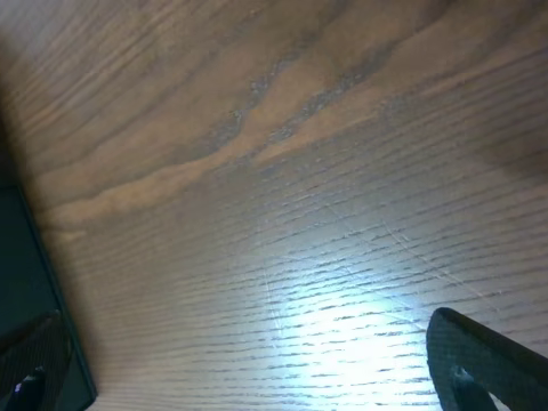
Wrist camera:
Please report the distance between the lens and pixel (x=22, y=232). Its depth is about 253 mm.
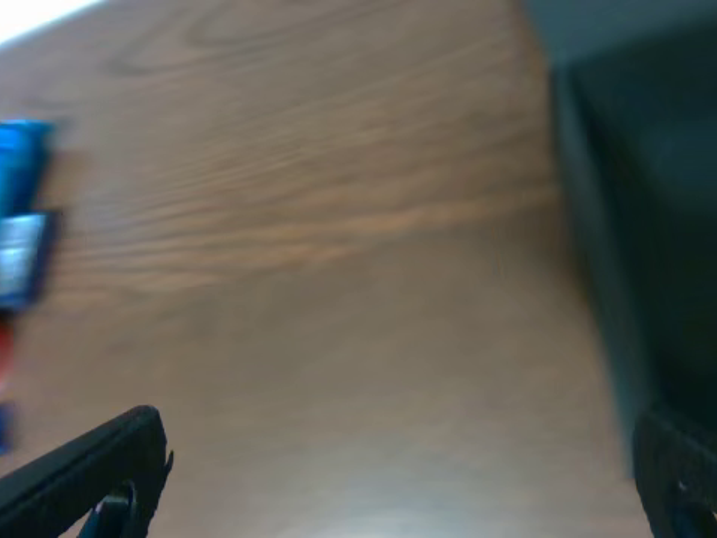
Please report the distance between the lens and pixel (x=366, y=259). Its depth is about 306 mm.
